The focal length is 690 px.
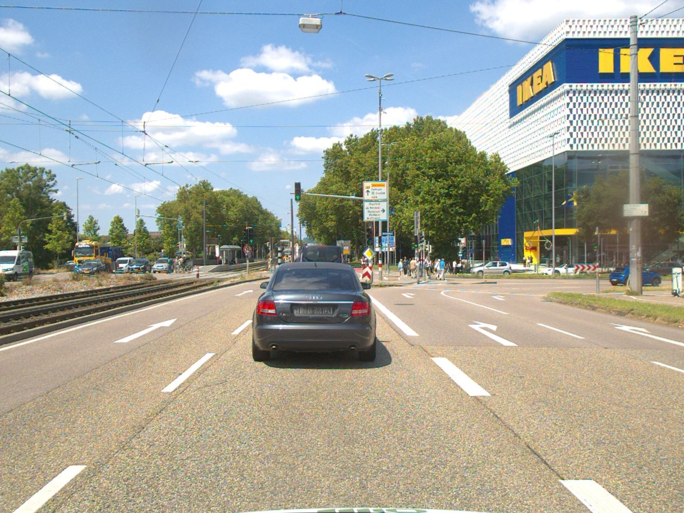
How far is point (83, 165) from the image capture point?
29.6 meters

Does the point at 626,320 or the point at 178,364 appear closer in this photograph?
the point at 178,364

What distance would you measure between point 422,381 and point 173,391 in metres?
3.06

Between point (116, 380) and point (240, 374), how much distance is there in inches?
61.0

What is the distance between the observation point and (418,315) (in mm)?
18538

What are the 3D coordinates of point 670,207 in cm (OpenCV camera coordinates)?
(3562, -505, 7512)

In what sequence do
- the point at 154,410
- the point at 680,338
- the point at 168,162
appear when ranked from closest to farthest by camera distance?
the point at 154,410
the point at 680,338
the point at 168,162

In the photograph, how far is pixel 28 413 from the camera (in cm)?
668

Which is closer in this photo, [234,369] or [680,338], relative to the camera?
[234,369]

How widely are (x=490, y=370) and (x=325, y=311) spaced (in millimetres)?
2406

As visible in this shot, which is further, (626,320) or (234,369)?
(626,320)

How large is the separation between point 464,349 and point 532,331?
12.0ft

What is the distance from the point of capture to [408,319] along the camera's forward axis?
1720cm

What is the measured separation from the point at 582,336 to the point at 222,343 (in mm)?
7076

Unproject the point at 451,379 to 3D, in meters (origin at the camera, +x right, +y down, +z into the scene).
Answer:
(1.37, 1.46, 8.65)

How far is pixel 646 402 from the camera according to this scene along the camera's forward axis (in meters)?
7.40

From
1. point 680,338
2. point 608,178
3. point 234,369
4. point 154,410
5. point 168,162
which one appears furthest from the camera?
point 608,178

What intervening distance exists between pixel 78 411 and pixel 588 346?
352 inches

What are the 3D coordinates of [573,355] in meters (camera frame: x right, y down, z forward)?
(3.74, 1.52, 11.20)

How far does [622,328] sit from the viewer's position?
15.4 m

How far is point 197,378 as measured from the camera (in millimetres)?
8533

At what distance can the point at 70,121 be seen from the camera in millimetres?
29481

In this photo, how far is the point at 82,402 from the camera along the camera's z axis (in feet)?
23.6
